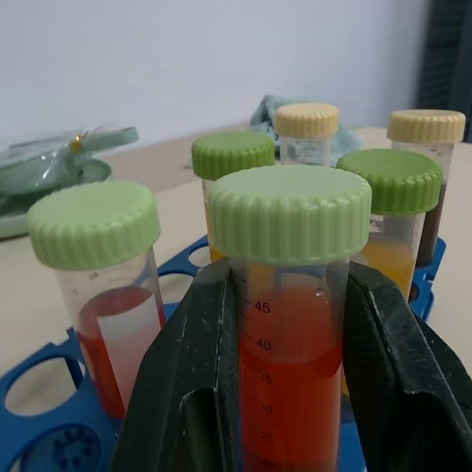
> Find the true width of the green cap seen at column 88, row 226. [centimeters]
3.5 cm
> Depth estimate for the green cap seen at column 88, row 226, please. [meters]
0.100 m
